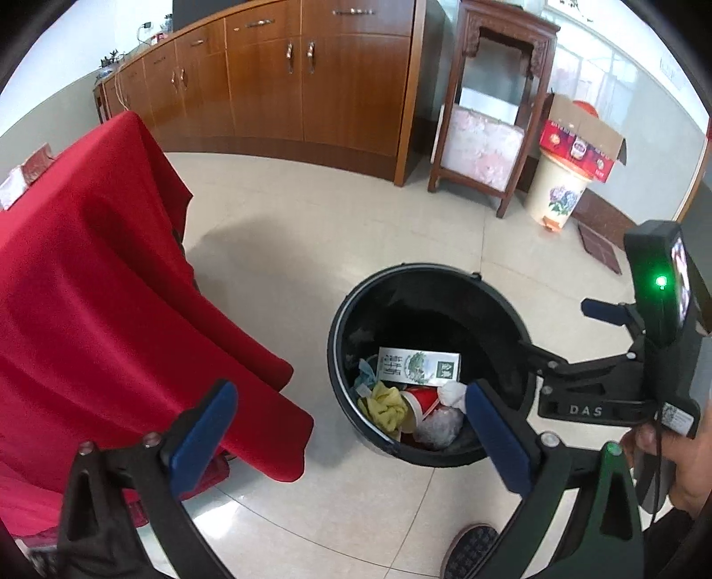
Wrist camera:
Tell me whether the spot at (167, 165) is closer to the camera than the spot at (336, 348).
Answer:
No
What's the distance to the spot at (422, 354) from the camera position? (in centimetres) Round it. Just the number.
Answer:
40
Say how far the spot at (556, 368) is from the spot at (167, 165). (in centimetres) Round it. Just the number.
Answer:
70
